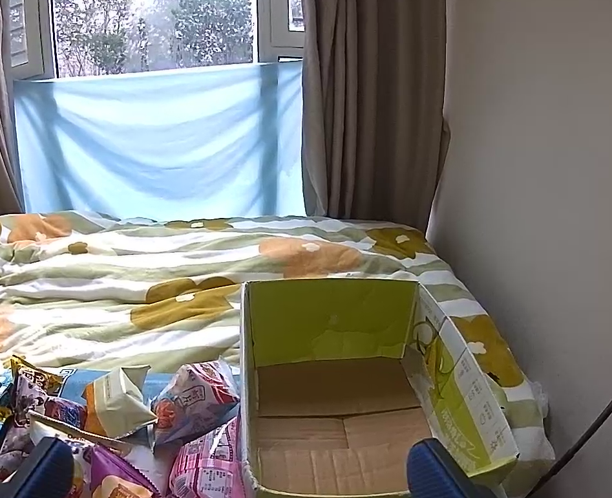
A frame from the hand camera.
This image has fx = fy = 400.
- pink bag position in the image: (x=211, y=471)
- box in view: yep
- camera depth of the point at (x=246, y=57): 1.440 m
